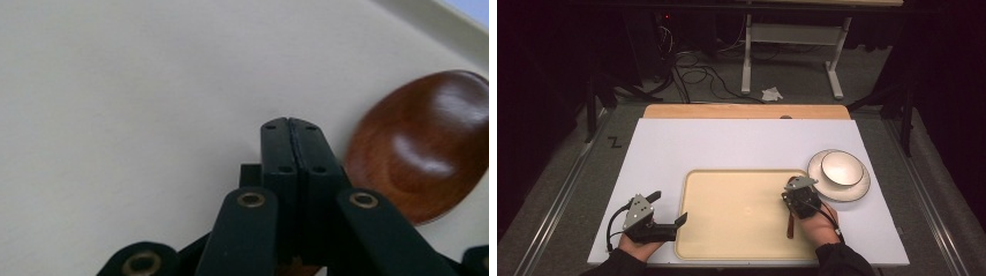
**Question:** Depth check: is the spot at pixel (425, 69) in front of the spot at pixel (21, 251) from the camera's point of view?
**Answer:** No.

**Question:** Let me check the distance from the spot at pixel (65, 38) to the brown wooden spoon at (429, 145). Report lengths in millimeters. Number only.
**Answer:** 141

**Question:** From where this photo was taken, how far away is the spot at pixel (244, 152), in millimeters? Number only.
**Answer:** 119

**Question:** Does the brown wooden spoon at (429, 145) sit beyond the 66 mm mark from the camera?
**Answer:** Yes.

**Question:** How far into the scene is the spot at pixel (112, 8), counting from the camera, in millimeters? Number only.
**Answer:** 139

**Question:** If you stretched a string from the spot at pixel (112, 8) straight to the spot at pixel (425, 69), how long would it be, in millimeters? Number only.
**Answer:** 132

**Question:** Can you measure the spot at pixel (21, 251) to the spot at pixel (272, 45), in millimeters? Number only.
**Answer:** 112

